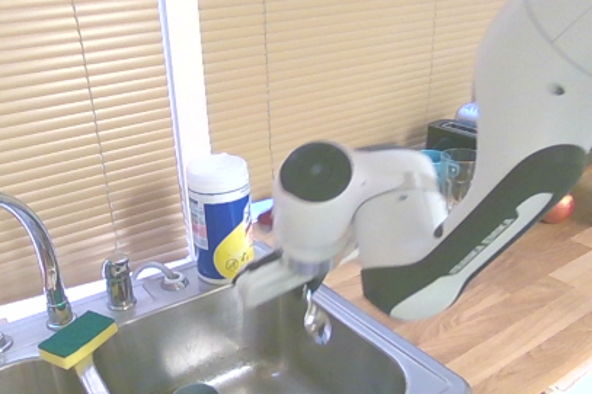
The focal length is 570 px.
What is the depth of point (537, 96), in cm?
41.2
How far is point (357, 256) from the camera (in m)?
0.758
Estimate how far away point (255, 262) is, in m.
0.698
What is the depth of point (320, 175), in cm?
54.6
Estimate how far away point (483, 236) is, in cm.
47.4
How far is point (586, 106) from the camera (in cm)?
40.8
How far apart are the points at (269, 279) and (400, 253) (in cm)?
19.4
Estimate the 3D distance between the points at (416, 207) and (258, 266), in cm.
20.6
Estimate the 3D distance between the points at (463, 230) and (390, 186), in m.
0.105
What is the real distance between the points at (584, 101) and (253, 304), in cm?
44.4
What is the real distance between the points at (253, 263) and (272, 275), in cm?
2.8
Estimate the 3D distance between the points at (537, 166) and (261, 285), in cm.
35.3
